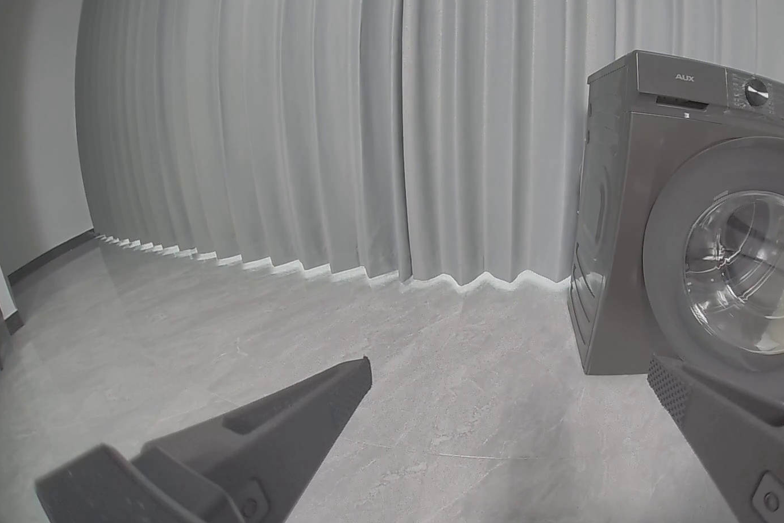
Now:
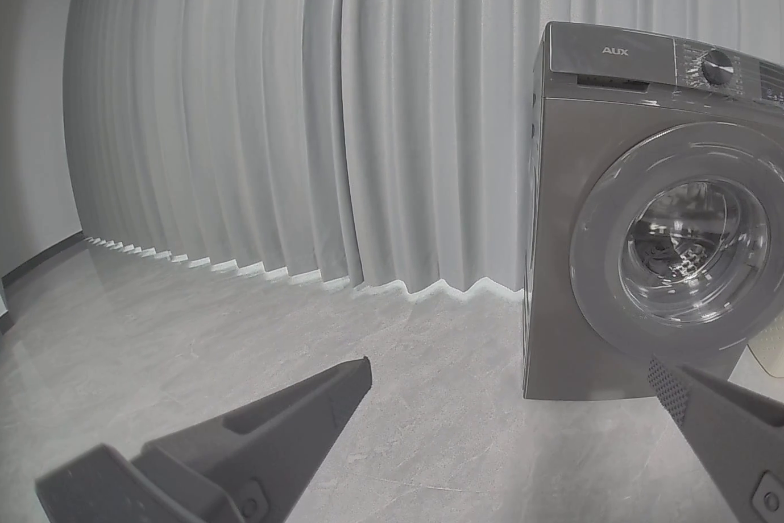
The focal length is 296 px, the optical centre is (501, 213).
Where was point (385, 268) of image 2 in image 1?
[433, 264]
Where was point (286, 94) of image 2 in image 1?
[339, 93]
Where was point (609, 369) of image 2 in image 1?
[661, 343]
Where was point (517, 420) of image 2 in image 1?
[582, 394]
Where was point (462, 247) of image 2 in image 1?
[511, 242]
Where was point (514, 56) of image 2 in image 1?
[565, 67]
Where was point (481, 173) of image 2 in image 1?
[530, 173]
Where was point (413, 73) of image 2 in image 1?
[470, 79]
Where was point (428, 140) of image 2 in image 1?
[482, 142]
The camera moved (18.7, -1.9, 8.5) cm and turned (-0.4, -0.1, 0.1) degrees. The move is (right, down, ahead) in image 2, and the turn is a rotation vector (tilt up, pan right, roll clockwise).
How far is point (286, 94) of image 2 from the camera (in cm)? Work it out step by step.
Same point in image 1: (339, 93)
Lens distortion: too large to triangulate
Depth by eye ≈ 92.6 cm
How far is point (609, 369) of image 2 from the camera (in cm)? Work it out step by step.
Same point in image 1: (661, 343)
Lens distortion: too large to triangulate
Depth by eye ≈ 63.0 cm
